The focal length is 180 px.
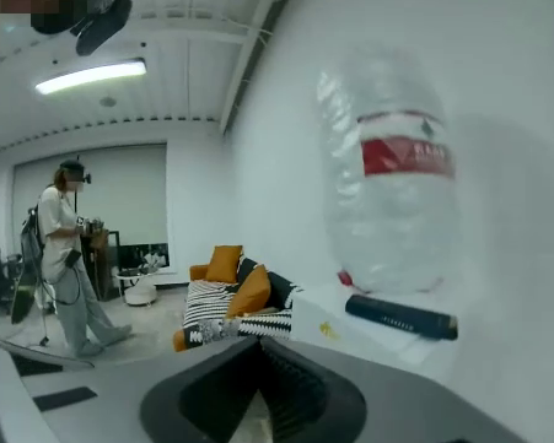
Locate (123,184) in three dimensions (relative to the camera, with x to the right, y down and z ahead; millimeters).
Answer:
(-2572, -698, 2590)

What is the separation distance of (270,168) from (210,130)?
90.41 inches

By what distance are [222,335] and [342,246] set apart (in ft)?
2.068

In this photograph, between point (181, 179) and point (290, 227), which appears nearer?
point (290, 227)

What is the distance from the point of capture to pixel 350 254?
324mm

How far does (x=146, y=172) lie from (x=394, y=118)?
11.537 ft

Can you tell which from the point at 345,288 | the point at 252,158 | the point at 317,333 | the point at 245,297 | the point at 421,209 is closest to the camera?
the point at 421,209

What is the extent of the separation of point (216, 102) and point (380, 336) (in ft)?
10.589

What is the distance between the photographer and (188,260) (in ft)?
9.061

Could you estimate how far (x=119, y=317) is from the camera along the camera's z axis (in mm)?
1569

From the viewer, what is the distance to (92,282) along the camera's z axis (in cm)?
193.0

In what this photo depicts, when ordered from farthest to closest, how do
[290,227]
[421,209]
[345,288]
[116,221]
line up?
1. [116,221]
2. [290,227]
3. [345,288]
4. [421,209]

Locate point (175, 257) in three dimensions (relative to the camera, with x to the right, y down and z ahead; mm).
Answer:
(-1636, 546, 2697)

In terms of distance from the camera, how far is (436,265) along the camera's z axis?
25.6cm

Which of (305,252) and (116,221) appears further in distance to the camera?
(116,221)

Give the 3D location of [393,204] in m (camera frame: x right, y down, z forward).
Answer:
(0.174, -0.029, 0.258)

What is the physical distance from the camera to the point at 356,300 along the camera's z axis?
280 millimetres

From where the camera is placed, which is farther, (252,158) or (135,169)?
(135,169)

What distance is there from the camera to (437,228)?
244mm

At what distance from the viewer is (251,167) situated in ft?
6.243

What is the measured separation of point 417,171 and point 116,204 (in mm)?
3696

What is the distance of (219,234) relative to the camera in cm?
295.1

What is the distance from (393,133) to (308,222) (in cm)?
71.4
